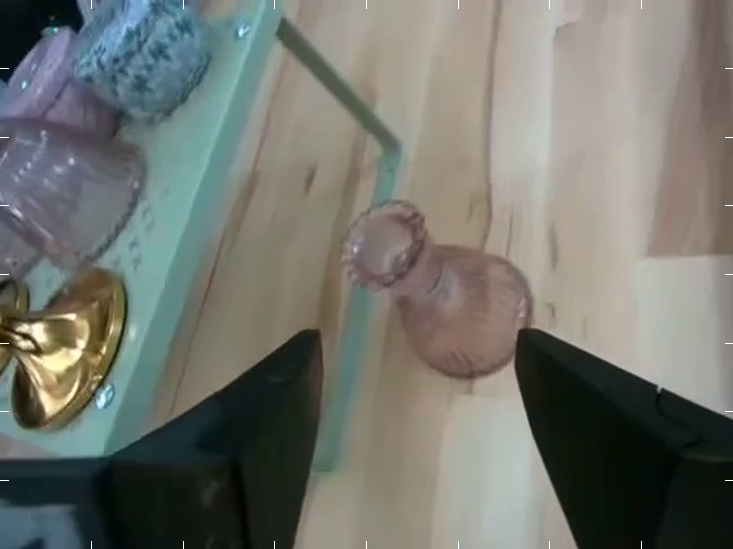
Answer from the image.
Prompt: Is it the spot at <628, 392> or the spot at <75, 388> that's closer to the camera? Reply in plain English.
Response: That would be the spot at <628, 392>.

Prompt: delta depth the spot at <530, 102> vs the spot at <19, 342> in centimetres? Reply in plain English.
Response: 11.2 cm farther.

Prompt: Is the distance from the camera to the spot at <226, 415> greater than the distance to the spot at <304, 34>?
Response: nope

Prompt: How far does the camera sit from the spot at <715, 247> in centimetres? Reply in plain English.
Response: Its depth is about 21.5 cm.

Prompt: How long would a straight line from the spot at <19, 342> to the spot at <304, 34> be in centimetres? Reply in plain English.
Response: Around 39.2 cm.

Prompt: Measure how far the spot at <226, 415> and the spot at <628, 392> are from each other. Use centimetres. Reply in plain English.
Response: Around 5.9 cm, point to point.

